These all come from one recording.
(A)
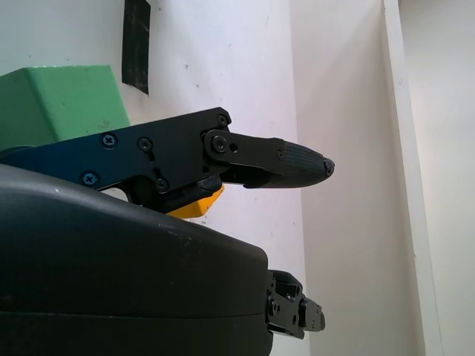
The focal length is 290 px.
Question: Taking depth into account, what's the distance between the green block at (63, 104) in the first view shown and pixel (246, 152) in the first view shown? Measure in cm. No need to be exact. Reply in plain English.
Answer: A straight line from the green block at (63, 104) in the first view shown to pixel (246, 152) in the first view shown would be 9 centimetres long.

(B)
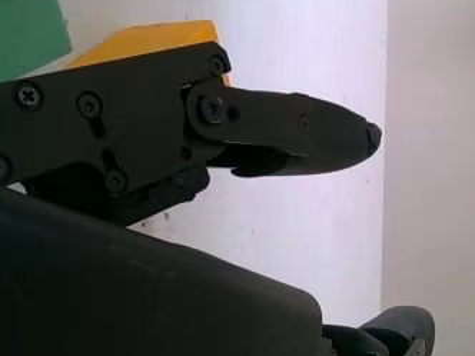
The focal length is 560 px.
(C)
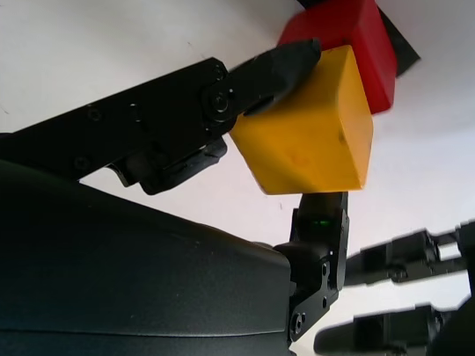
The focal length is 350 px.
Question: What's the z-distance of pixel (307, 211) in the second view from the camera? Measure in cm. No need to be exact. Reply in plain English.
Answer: The distance from the camera to pixel (307, 211) in the second view comes out to 48 centimetres.

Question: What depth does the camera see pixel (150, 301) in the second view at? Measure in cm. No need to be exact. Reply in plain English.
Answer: In camera coordinates, pixel (150, 301) in the second view has a depth of 7 centimetres.

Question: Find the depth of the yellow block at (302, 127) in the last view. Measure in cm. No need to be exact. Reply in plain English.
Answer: From the lens, the yellow block at (302, 127) in the last view is about 13 centimetres away.

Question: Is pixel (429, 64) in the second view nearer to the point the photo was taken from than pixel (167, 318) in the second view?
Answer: No

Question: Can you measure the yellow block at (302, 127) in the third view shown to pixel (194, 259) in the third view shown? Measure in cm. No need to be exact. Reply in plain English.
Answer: The real-world distance between the yellow block at (302, 127) in the third view shown and pixel (194, 259) in the third view shown is approximately 7 centimetres.

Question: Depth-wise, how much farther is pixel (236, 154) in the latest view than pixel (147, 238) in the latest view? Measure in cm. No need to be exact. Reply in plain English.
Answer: The depth offset of pixel (236, 154) in the latest view relative to pixel (147, 238) in the latest view is 26 centimetres.

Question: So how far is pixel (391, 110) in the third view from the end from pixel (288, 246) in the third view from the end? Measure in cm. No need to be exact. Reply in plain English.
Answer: The distance of pixel (391, 110) in the third view from the end from pixel (288, 246) in the third view from the end is about 50 centimetres.

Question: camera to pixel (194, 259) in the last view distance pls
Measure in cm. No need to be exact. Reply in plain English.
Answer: The distance between the lens and pixel (194, 259) in the last view is 7 centimetres.

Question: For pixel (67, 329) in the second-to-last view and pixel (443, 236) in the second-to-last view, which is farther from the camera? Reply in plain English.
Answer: Of pixel (67, 329) in the second-to-last view and pixel (443, 236) in the second-to-last view, the one sitting further away is pixel (443, 236) in the second-to-last view.

